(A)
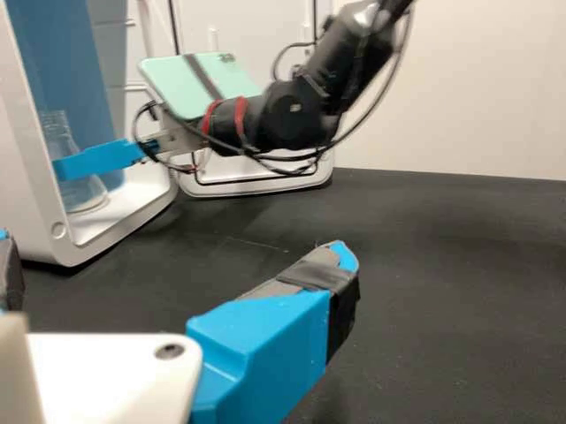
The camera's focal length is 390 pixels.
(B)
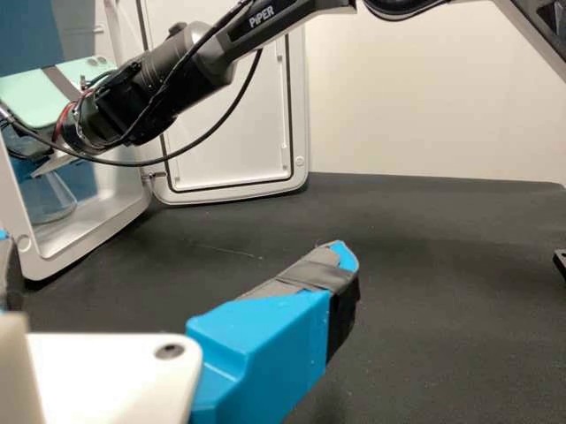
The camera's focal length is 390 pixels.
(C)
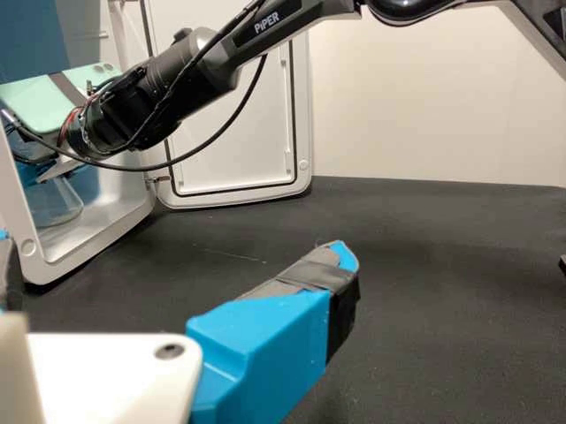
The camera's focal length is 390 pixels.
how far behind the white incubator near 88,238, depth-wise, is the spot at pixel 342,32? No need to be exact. roughly 20 centimeters
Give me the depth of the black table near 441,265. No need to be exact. roughly 47 centimeters
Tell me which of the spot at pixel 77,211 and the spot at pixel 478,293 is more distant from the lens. the spot at pixel 77,211
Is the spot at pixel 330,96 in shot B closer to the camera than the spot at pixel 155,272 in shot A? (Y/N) N
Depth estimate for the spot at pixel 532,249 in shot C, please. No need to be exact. roughly 49 centimeters
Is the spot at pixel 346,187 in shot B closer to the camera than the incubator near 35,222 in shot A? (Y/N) N
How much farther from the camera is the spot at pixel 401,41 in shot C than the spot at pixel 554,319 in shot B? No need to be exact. 34 centimeters
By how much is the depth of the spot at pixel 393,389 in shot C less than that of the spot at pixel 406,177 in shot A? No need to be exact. 43 centimeters
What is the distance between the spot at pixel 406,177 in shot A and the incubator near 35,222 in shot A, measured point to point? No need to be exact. roughly 59 centimeters
